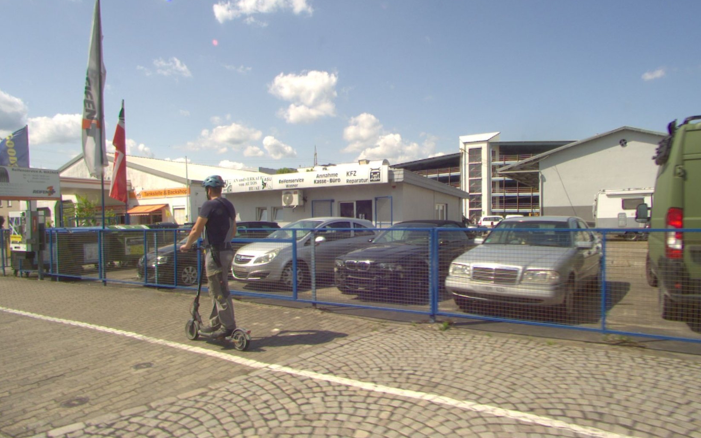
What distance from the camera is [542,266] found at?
17.5 feet

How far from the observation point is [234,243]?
15.7 ft

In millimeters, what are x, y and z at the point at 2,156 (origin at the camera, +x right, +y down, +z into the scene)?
(-16629, -2857, 20497)

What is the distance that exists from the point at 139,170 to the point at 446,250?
37.4 m

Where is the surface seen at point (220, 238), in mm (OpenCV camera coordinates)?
(-1474, 212, 4811)

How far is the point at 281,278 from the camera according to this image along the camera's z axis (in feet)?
27.9

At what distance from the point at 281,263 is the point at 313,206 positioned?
979 cm

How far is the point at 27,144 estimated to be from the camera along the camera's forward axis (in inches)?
807

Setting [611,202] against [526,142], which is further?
[526,142]

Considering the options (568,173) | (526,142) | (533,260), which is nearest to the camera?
(533,260)

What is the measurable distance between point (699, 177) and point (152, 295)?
8.80 metres

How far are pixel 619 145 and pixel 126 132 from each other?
98.0 ft

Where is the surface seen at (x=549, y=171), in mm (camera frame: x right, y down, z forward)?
(14810, -3362, 31011)

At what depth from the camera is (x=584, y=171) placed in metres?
29.8

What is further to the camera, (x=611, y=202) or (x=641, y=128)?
(x=641, y=128)

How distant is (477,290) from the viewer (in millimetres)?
5939

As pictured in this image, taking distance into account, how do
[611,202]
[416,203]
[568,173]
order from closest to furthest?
[416,203]
[611,202]
[568,173]

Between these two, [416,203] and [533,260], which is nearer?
[533,260]

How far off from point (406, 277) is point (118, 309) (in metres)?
4.89

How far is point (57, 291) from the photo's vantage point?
29.8 ft

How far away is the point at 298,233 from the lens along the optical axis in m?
6.68

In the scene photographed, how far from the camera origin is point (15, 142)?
67.4 feet

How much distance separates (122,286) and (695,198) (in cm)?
1091
